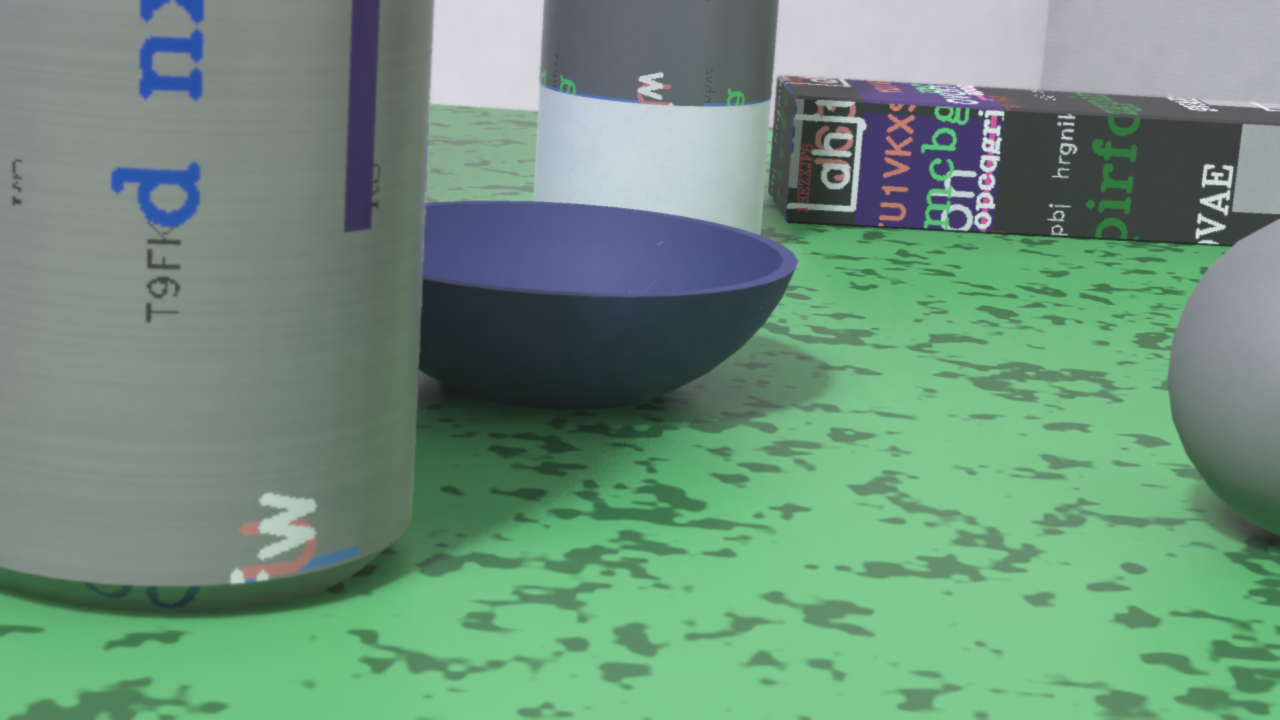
Prompt: How far apart are the bowl near [581, 328] and the point at [632, 85] in real space, point to point (millimeters)? Tell me briefly.
Response: roughly 173 millimeters

Prompt: nearer the camera? the point at [205, 168] or the bowl near [581, 328]
Tell me briefly.
Response: The point at [205, 168] is closer to the camera.

Prompt: From the camera's point of view, how much farther is the point at [756, 224] than the point at [25, 266] (millimeters)? Tell me briefly.
Response: My estimate is 298 millimeters.

Prompt: Which is nearer in depth, the point at [392, 433] or the point at [1165, 511]? Tell me briefly.
Response: Looks like the point at [392, 433].

Prompt: Tell me the distance between the camera and the point at [632, 85]. I need it in millimeters. Tell me briefly.
Response: Close to 595 millimeters.

Prompt: In the actual world, the point at [756, 224] is how far from the point at [25, 266] (millimeters)? Tell me briefly.
Response: About 319 millimeters, straight-line.

Prompt: Let me know whether the point at [1099, 87] is farther from the camera than 6100 millimeters.
Response: No.

